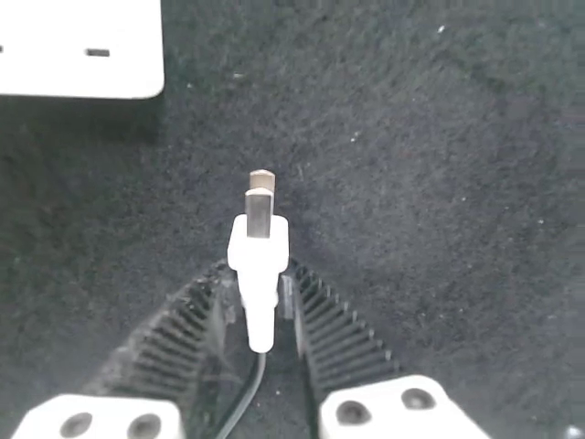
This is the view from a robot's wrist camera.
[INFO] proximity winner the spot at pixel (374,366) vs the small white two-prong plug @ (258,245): The spot at pixel (374,366)
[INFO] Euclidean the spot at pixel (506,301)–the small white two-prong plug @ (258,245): 3.3 inches
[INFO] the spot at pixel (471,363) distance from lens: 5.5 inches
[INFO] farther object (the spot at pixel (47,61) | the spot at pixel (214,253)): The spot at pixel (214,253)
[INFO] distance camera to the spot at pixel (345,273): 5.0 inches
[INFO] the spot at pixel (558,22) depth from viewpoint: 4.4 inches
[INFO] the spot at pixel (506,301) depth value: 5.3 inches
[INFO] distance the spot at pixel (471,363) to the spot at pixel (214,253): 3.6 inches
